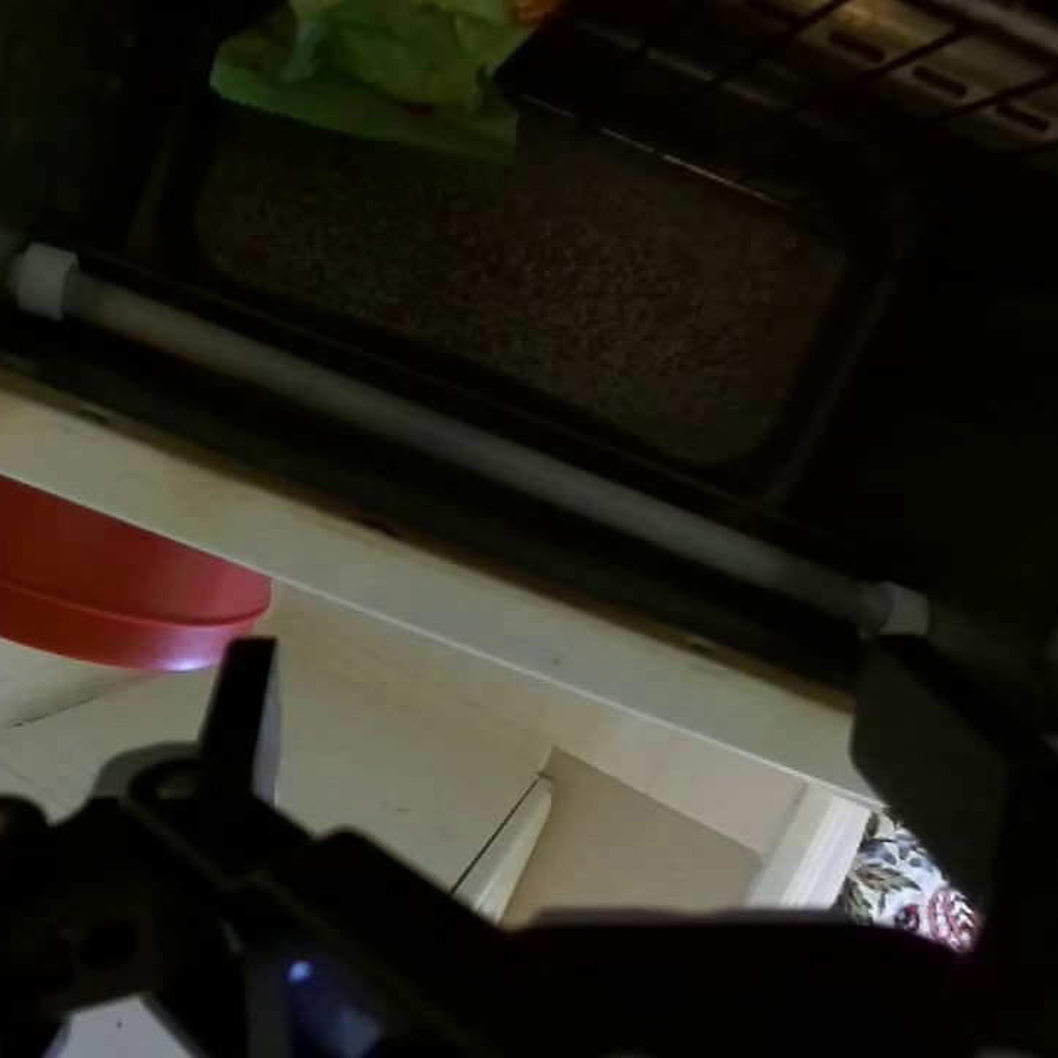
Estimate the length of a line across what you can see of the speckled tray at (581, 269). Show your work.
Physical size: about 22.8 cm
Opposite edges: (225, 130), (801, 363)
Size in the image = sqrt((801 - 225)^2 + (363 - 130)^2) = 621 px
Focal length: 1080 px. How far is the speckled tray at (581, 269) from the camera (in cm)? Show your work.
Depth = focal length * physical size / size in the image = 1080 * 22.8 / 621 = 39.7 cm
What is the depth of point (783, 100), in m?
0.30
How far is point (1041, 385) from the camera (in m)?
0.28
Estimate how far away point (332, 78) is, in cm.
27.8
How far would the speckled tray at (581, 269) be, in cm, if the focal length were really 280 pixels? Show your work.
Depth = focal length * physical size / size in the image = 280 * 22.8 / 621 = 10.3 cm
